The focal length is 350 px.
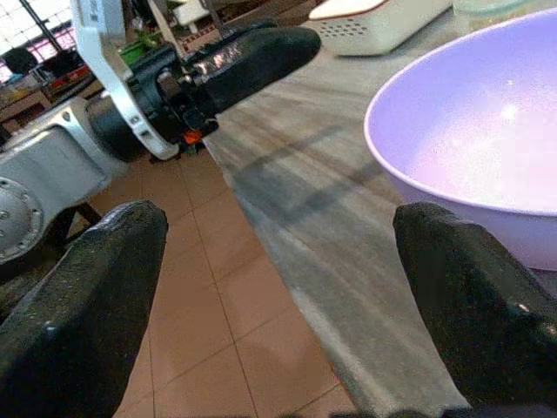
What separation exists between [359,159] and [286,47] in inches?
3.88

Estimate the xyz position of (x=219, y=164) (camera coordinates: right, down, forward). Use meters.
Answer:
(-0.056, -0.039, 0.343)

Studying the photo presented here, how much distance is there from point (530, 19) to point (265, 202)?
0.589 ft

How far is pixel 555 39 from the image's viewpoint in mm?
169

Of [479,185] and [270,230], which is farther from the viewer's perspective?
[270,230]

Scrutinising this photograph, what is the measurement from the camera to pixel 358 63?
1.344 ft

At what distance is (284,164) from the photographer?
0.953ft

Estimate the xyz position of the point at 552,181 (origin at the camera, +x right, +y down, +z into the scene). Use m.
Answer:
(0.125, -0.010, 0.160)

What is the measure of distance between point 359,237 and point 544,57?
0.126 metres

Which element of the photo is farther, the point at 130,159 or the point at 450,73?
the point at 130,159

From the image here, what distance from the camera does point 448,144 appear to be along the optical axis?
0.186 metres

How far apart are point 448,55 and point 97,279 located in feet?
0.610

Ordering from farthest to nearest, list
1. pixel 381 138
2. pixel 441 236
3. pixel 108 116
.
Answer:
1. pixel 108 116
2. pixel 381 138
3. pixel 441 236

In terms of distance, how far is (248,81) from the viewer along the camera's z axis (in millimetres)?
190

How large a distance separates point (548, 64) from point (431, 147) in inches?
2.58

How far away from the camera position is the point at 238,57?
0.183m

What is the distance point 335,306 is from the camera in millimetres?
162

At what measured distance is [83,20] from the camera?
0.568 feet

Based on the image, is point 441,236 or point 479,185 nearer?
point 441,236

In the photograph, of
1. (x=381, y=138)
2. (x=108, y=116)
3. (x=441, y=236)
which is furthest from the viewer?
(x=108, y=116)

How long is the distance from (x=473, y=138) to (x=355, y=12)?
237 millimetres

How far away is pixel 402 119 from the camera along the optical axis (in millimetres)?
177

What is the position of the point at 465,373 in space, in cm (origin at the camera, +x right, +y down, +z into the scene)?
(3.7, 3.4, 7.0)
